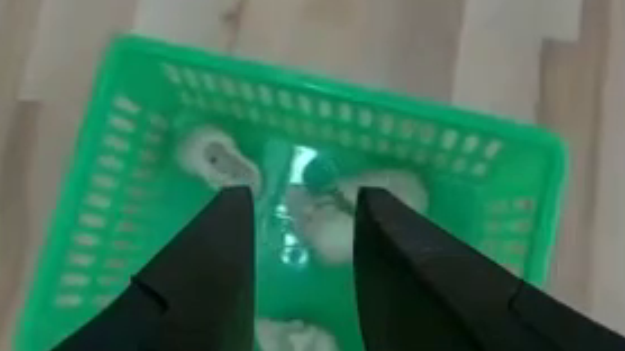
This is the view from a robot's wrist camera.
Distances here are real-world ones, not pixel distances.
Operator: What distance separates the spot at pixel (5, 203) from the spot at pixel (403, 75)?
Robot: 17.0 centimetres
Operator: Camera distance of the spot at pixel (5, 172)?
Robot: 29.5 centimetres
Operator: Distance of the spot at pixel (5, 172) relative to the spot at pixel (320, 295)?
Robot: 13.9 centimetres
